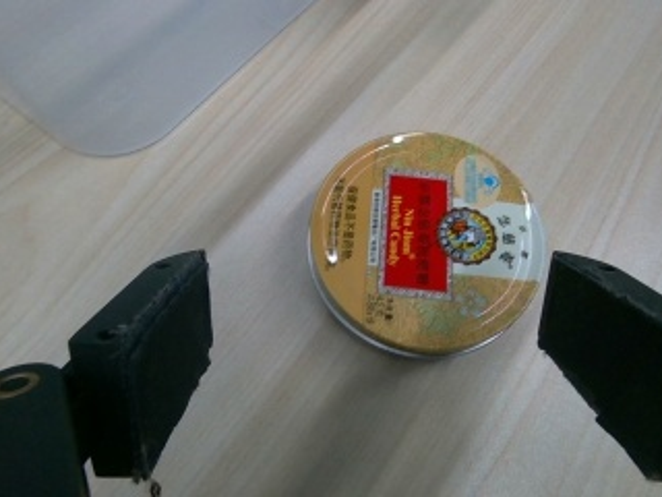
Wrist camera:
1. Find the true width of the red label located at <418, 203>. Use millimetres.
roughly 15mm
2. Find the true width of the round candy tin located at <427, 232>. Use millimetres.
roughly 69mm
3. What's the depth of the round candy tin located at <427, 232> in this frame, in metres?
Maybe 0.133m.
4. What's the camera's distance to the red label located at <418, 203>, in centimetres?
I'd estimate 13.6cm.
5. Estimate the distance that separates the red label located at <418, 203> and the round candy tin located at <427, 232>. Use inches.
Somewhere around 0.4in.
